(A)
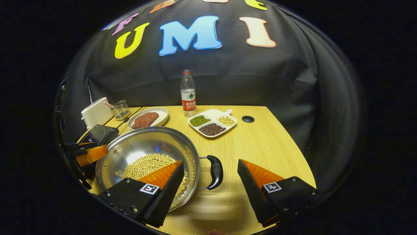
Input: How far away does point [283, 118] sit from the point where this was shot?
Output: approximately 49.1 centimeters
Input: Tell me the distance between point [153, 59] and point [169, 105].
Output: approximately 33.9 centimeters
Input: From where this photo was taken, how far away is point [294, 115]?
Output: approximately 44.3 centimeters
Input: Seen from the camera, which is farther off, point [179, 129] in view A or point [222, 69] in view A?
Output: point [222, 69] in view A
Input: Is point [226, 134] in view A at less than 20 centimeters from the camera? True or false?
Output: false
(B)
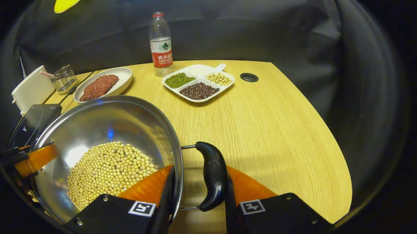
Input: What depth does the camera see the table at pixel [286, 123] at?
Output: approximately 24.9 centimeters
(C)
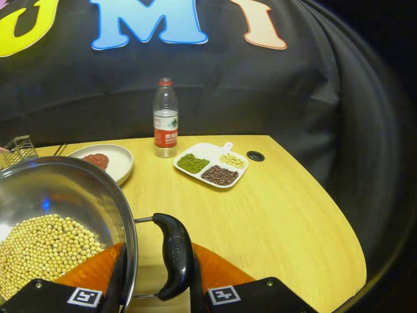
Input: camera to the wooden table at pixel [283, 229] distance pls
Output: approximately 29.3 centimeters
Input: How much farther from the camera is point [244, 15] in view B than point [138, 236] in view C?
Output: 10.5 centimeters
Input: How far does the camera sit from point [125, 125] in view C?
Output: approximately 51.5 centimeters
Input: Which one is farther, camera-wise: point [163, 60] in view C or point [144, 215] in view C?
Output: point [163, 60] in view C
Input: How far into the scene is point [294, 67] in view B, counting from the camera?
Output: approximately 46.9 centimeters
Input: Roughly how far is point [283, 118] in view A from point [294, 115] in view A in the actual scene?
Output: approximately 7.5 centimeters
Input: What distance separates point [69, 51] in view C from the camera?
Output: approximately 32.4 centimeters
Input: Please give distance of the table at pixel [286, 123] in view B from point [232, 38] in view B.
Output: approximately 37.4 centimeters
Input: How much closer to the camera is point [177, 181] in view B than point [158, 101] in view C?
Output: 28.0 centimeters
